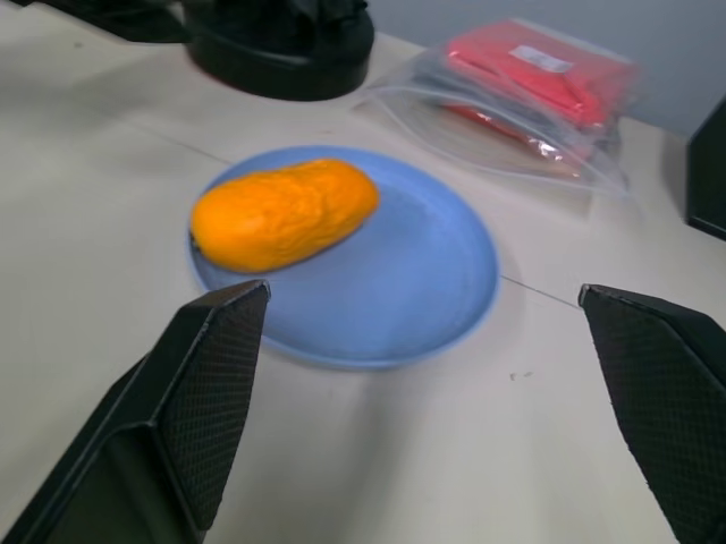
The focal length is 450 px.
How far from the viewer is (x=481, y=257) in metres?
0.291

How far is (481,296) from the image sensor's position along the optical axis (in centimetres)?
26.6

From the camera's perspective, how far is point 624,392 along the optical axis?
0.085 meters

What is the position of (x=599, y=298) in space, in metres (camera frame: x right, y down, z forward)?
(0.051, 0.006, 0.094)

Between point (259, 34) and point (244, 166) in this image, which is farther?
point (259, 34)

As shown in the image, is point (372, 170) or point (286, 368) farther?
point (372, 170)

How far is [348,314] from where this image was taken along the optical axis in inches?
9.93

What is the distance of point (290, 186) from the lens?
24.8 centimetres

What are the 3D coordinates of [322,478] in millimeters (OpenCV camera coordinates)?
(-15, 90, 193)

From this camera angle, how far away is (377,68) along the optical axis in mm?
483

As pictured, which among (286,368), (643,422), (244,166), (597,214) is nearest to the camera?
(643,422)

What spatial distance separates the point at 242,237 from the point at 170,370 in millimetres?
175

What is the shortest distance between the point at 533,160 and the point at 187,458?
403 millimetres

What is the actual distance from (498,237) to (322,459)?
209 mm

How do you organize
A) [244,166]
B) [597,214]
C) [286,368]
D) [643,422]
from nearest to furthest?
[643,422] < [286,368] < [244,166] < [597,214]

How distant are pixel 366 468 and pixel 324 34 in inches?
14.69

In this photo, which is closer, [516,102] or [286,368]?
[286,368]

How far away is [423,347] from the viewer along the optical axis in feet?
0.804

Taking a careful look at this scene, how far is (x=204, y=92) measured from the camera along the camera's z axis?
0.400 m

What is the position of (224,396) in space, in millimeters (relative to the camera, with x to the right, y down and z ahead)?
(-22, 21, 75)

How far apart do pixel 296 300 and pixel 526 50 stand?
36.6cm

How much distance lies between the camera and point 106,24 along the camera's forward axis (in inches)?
9.82

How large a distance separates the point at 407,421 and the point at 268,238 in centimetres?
11.7
